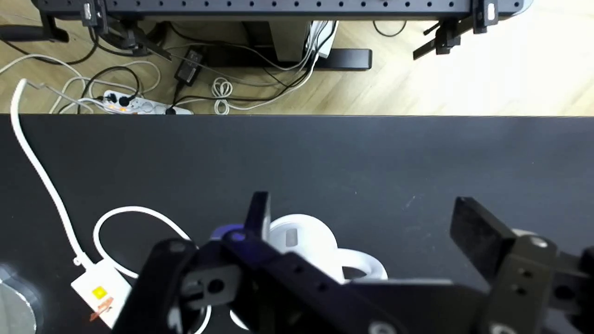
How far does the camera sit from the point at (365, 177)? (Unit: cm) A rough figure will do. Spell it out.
fifty-seven centimetres
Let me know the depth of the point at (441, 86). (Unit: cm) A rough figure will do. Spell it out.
one hundred forty-four centimetres
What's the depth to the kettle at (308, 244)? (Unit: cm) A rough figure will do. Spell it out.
forty-six centimetres
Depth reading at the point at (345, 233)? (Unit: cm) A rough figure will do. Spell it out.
fifty-eight centimetres
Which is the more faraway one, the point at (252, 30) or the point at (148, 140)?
the point at (252, 30)
